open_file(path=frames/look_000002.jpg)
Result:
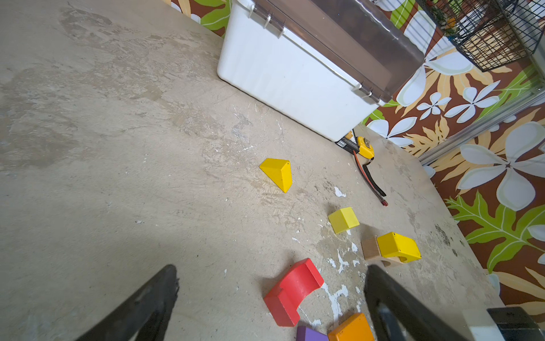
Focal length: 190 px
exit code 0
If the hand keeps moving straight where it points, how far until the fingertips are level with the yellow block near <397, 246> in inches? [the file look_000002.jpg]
5.5
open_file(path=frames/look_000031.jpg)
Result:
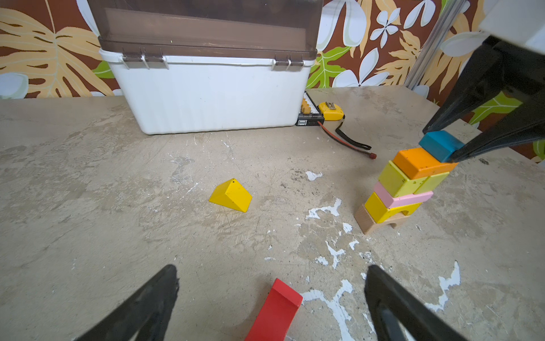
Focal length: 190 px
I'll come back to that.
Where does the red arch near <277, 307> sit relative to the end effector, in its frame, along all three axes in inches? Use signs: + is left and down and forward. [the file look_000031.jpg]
-0.3, 4.2, 1.8
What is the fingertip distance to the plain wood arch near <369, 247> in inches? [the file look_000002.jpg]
11.2
